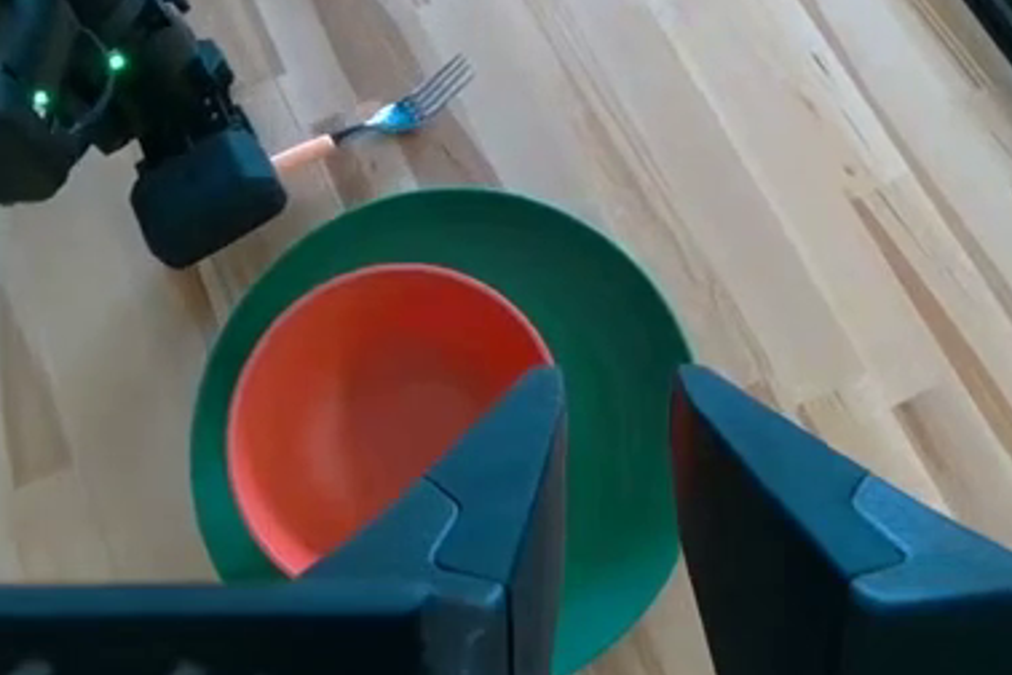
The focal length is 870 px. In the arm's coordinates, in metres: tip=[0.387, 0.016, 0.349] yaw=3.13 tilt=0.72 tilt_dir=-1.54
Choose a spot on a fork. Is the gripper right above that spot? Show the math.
Fork: at (373, 121)
Where the gripper would land: (587, 543)
Gap right in the image ≈ -0.126 m
Gap up in the image ≈ 0.240 m
Image right, in the arm's axes = (cos(yaw), sin(yaw)) = (cos(3.13), sin(3.13)) = (-1.000, 0.012)
Image up, in the arm's axes = (-sin(yaw), cos(yaw)) = (-0.012, -1.000)
Move = gap right × image right + gap up × image up = -0.126 × (-1.000, 0.012) + 0.240 × (-0.012, -1.000) = (0.123, -0.242) m
Target = tip + move = (0.387, 0.016) + (0.123, -0.242) = (0.510, -0.226) m
Distance to move = √(0.123² + (-0.242)²) = 0.271 m
Lined up (within 0.02 m)? 0.271 ≥ 0.02, so no
